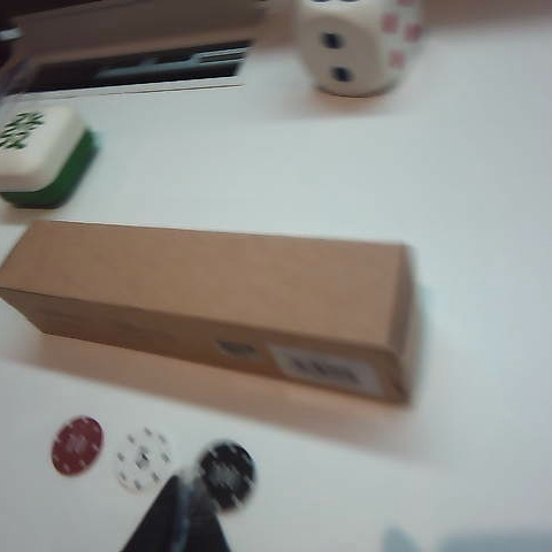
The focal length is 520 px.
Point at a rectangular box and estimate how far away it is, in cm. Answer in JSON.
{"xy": [298, 309], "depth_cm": 28.3}
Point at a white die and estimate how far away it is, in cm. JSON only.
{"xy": [357, 43], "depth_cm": 42.2}
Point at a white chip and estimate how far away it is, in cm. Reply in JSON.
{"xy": [144, 460], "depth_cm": 33.7}
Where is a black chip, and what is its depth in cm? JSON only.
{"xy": [225, 465], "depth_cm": 31.7}
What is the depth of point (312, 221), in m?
0.404
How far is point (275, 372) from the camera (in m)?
0.329
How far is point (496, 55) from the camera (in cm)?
43.7
